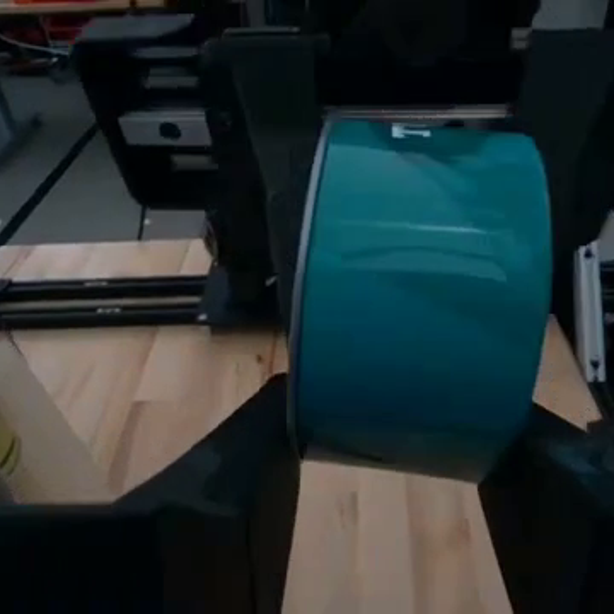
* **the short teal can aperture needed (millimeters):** 36
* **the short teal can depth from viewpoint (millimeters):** 78
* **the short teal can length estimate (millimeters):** 56
